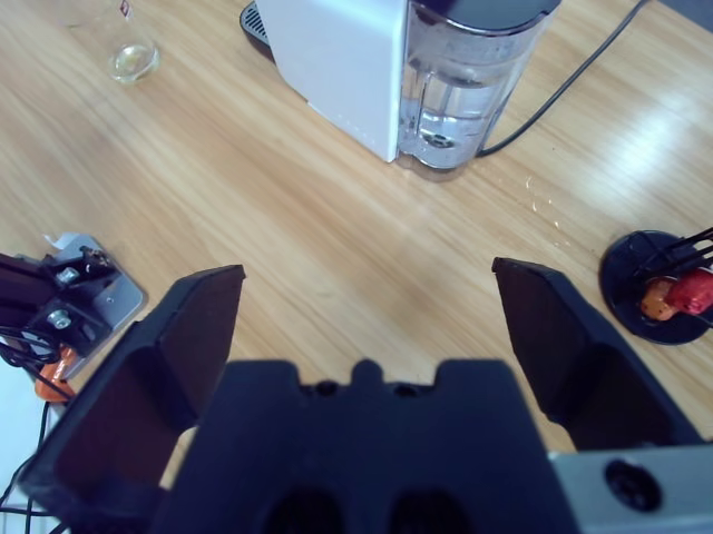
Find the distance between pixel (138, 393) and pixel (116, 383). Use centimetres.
Looks like 0.7 cm.
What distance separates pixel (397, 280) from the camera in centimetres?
Somewhere near 32.6 cm.
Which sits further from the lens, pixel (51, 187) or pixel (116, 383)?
My answer is pixel (51, 187).
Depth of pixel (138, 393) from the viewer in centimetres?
Somewhere near 7.1 cm.
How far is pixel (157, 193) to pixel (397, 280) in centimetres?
Best guess: 27.8 cm.
